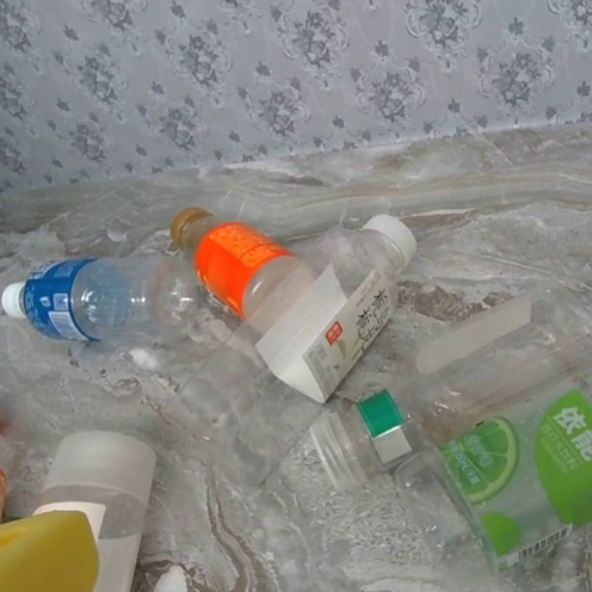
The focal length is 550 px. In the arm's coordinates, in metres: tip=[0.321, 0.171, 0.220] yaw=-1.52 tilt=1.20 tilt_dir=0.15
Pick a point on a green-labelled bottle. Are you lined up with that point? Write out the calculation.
Green-labelled bottle: at (539, 473)
Where the gripper would land, going straight down: below the picture
Gap right in the picture: about 0.044 m
Gap up in the picture: about 0.078 m
Picture right, in the arm's axes = (cos(yaw), sin(yaw)) = (cos(-1.52), sin(-1.52)) = (0.051, -0.999)
Picture up, in the arm's axes = (-sin(yaw), cos(yaw)) = (0.999, 0.051)
Move = gap right * picture right + gap up * picture up = 0.044 * (0.051, -0.999) + 0.078 * (0.999, 0.051) = (0.080, -0.040) m
New position = tip + move = (0.321, 0.171) + (0.080, -0.040) = (0.401, 0.131) m
Length of the move = sqrt(0.080^2 + (-0.040)^2) = 0.089 m
Lined up (within 0.02 m)? 0.089 >= 0.02, so no
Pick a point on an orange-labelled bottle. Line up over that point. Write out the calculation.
Orange-labelled bottle: at (237, 263)
Where the gripper would land, going straight down: below the picture
Gap right in the picture: about -0.116 m
Gap up in the picture: about 0.248 m
Picture right, in the arm's axes = (cos(yaw), sin(yaw)) = (cos(-1.52), sin(-1.52)) = (0.051, -0.999)
Picture up, in the arm's axes = (-sin(yaw), cos(yaw)) = (0.999, 0.051)
Move = gap right * picture right + gap up * picture up = -0.116 * (0.051, -0.999) + 0.248 * (0.999, 0.051) = (0.242, 0.129) m
New position = tip + move = (0.321, 0.171) + (0.242, 0.129) = (0.563, 0.300) m
Length of the move = sqrt(0.242^2 + 0.129^2) = 0.274 m
Lined up before the move (within 0.02 m)? 0.274 >= 0.02, so no
